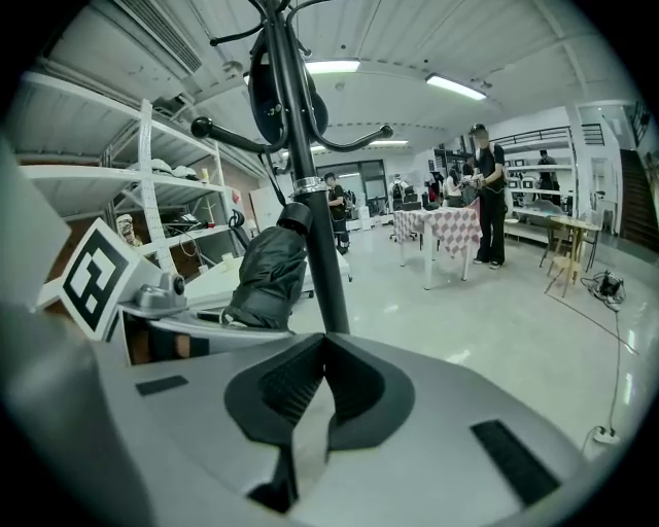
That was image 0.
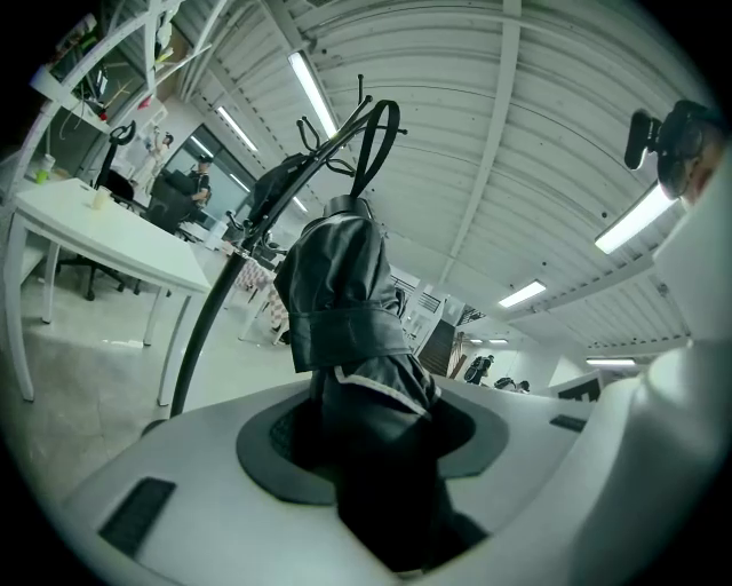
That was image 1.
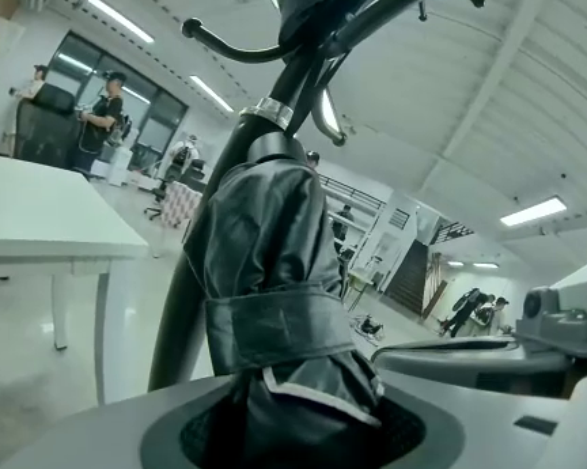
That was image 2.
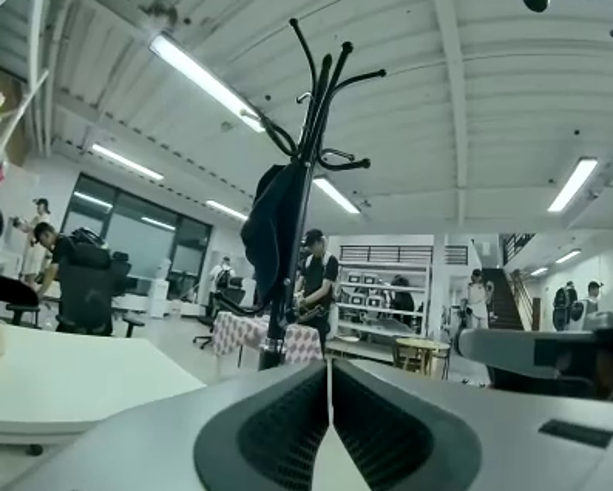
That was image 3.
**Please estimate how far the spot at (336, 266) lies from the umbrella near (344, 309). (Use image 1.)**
around 23 millimetres

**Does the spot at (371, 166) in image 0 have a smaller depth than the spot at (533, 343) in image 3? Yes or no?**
no

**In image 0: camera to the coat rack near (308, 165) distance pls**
around 198 millimetres

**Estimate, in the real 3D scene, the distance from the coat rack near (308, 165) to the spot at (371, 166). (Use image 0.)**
around 5357 millimetres

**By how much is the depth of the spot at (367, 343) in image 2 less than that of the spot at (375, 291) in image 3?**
1766 millimetres

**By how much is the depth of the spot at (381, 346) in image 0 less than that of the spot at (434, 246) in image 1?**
3097 millimetres

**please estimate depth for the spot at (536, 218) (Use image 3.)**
around 2863 millimetres

